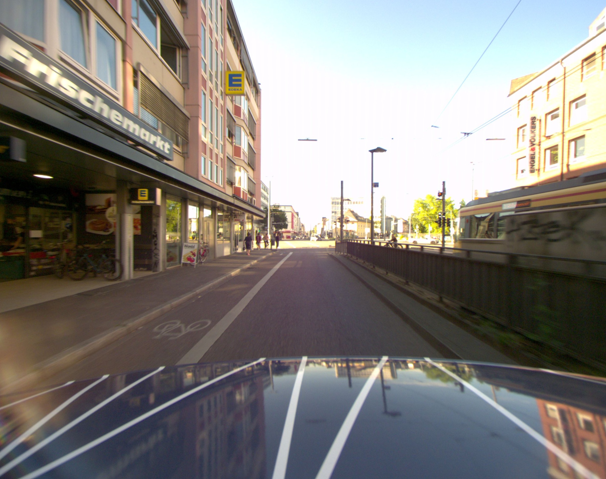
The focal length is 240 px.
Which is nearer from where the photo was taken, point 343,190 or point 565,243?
point 565,243

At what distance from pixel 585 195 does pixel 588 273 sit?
760cm

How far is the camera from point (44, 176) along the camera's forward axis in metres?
5.93

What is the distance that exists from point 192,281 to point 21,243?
5.73 m

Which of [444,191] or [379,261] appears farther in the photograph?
[444,191]

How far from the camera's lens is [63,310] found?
4977 mm

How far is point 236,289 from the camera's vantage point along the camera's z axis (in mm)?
7439

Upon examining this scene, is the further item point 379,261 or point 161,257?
point 161,257

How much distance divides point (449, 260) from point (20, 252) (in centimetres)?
1200

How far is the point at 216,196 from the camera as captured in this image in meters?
11.1

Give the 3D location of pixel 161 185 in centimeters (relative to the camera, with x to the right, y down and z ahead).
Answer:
(-433, -165, 732)

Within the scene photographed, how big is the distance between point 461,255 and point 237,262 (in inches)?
459

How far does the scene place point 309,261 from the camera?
13.9 meters

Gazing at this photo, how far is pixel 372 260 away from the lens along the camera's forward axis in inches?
325

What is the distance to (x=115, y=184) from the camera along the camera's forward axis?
22.7 feet

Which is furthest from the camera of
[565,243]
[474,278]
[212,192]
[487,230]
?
[487,230]

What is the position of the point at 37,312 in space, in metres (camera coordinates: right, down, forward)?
(-5.27, 1.44, 4.77)

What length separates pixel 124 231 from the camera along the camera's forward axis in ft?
23.3

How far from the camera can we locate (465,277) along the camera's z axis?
3.34m

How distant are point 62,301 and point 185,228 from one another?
208 inches

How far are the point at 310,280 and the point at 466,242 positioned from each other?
8.79 metres

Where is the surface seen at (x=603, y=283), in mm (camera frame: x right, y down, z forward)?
(2370, 350, 1860)

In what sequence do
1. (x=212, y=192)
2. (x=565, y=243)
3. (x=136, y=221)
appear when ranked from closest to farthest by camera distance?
(x=565, y=243), (x=136, y=221), (x=212, y=192)
